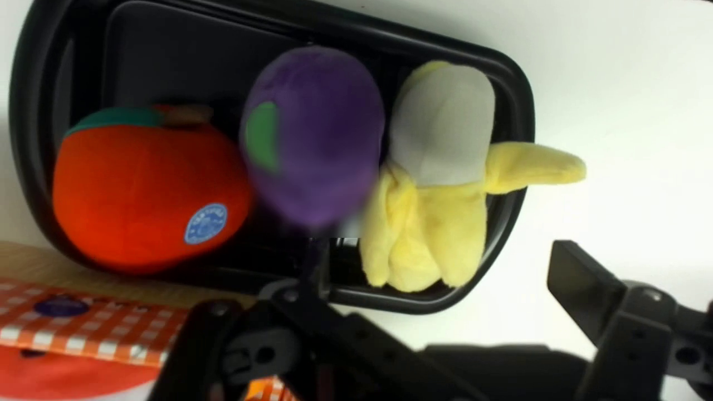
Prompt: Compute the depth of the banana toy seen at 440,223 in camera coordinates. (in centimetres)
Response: The banana toy seen at 440,223 sits about 18.5 cm away.

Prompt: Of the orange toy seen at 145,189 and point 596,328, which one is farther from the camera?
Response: The orange toy seen at 145,189.

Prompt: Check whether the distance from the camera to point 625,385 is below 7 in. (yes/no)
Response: yes

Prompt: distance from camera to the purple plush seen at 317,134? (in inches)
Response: Close to 6.3 in.

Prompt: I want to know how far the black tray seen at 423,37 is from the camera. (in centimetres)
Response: It's roughly 19.8 cm from the lens.

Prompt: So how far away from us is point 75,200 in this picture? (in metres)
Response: Estimated at 0.162 m.

